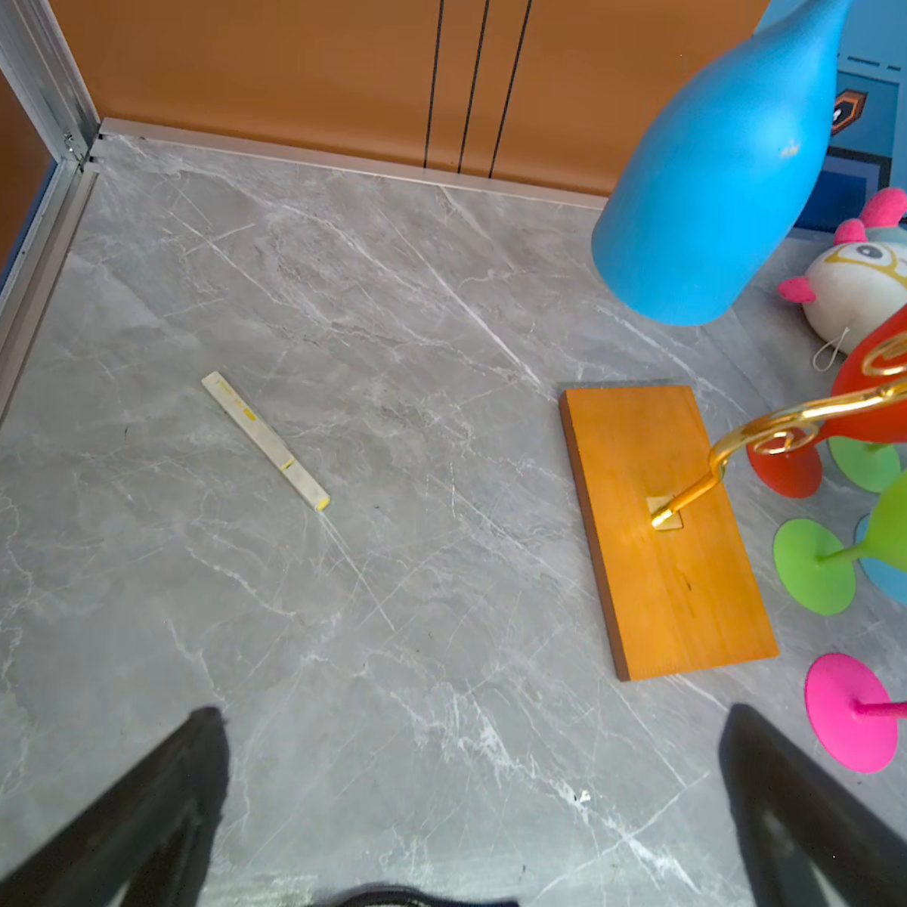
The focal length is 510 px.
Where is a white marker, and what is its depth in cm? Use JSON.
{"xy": [215, 382], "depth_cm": 38.2}
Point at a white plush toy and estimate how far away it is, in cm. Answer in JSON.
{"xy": [880, 266], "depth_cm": 47.9}
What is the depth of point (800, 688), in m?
0.38
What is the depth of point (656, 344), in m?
0.49
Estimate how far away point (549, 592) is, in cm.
37.5
